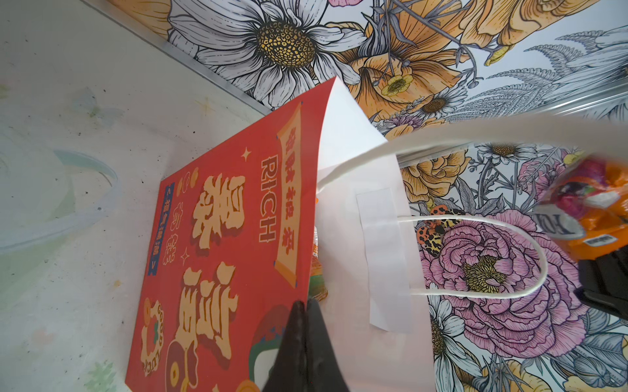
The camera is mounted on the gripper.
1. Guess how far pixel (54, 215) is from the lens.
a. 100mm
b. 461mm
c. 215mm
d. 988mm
c
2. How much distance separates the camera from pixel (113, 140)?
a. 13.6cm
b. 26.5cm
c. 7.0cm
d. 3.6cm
b
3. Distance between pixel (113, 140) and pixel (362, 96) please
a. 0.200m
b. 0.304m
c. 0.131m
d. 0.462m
d
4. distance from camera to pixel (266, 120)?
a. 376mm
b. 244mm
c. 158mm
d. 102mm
c
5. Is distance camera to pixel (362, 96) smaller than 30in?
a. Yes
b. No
a
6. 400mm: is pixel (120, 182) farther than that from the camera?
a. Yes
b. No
b
